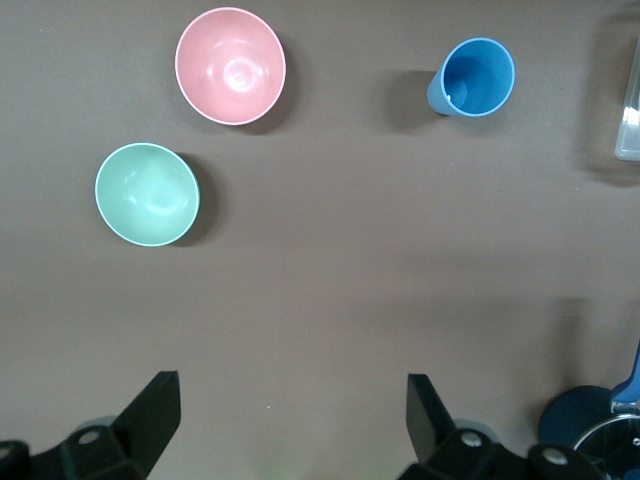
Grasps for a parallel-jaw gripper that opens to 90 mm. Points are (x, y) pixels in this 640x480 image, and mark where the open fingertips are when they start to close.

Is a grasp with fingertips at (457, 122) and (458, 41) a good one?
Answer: Yes

